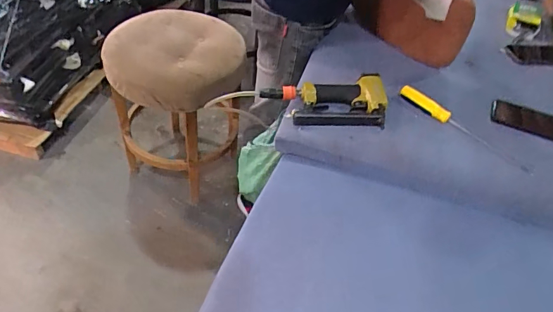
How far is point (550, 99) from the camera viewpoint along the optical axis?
2.975 ft

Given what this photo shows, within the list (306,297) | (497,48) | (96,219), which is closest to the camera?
(306,297)

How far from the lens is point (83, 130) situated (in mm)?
1865

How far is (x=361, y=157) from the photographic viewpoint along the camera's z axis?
2.557 feet

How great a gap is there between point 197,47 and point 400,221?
93.6 centimetres

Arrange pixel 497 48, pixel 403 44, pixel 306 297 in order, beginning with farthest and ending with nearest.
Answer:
pixel 497 48
pixel 403 44
pixel 306 297

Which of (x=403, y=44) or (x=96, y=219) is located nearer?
(x=403, y=44)

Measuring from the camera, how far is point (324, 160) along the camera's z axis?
78.3 cm

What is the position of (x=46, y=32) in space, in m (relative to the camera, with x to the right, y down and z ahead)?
(-0.968, -0.521, 1.721)

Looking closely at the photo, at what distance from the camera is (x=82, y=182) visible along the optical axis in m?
1.69

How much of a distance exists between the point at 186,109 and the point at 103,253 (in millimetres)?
630

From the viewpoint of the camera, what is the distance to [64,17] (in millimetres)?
1791

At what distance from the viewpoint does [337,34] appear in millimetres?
996

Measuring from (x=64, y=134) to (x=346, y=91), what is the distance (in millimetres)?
1475

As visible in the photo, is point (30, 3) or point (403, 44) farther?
point (30, 3)

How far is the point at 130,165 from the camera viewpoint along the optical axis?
5.706 feet

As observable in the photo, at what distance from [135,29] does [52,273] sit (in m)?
0.86

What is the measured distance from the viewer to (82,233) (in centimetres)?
149.4

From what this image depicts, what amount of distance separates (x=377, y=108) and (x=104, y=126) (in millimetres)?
1474

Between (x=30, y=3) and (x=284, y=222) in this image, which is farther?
(x=30, y=3)

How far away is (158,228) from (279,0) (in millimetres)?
977

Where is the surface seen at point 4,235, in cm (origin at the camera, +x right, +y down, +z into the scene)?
(-96.1, 28.0, 143.2)

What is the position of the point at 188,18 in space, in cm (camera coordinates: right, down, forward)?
(-31.0, -48.5, 145.2)
